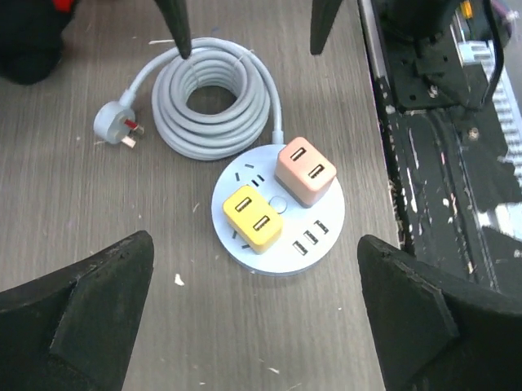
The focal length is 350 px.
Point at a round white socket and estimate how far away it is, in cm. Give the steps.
Location: (314, 223)
Edge pixels: (218, 178), (330, 248)
Size in the image = √((330 − 218)² + (248 − 178)²) = 132 px
Actual size ≈ 10.7 cm
Distance = focal length × actual size ÷ size in the image = 350 × 10.7 ÷ 132 = 28.4 cm
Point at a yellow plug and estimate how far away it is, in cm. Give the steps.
Location: (254, 219)
Edge pixels: (232, 196), (275, 241)
Size in the image = √((275 − 232)² + (241 − 196)²) = 62 px
Actual size ≈ 4.3 cm
Distance = focal length × actual size ÷ size in the image = 350 × 4.3 ÷ 62 = 24.3 cm
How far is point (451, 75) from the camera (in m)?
0.34
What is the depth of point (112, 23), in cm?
38.1
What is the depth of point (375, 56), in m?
0.36
